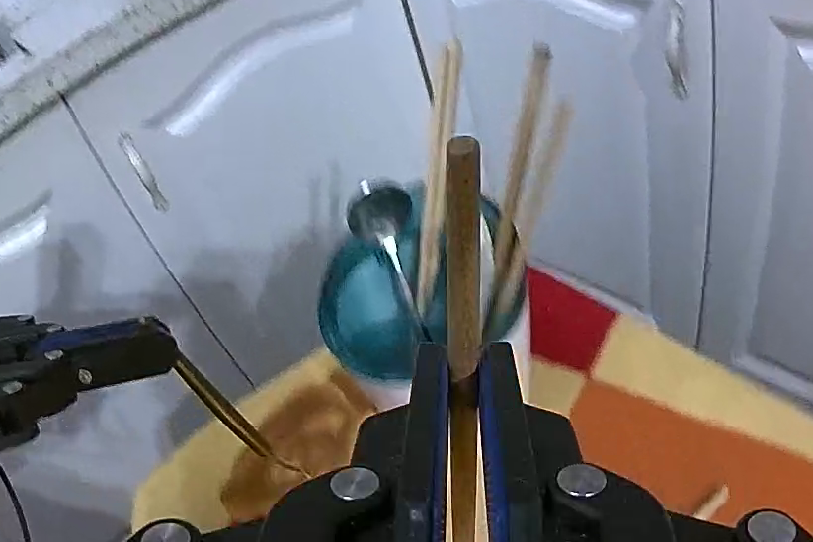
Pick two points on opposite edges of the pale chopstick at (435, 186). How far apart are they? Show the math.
Physical size ≈ 16.6 cm
Endpoints: (421, 314), (452, 39)
Size in the image = sqrt((452 - 421)^2 + (314 - 39)^2) = 277 px
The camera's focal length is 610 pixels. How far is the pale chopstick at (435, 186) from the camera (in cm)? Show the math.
Distance = focal length * physical size / size in the image = 610 * 16.6 / 277 = 36.6 cm
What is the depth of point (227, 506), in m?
0.38
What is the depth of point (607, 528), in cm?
6.9
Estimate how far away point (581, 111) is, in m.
0.73
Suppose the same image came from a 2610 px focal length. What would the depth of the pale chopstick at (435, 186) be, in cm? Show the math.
Distance = focal length * physical size / size in the image = 2610 * 16.6 / 277 = 156.4 cm
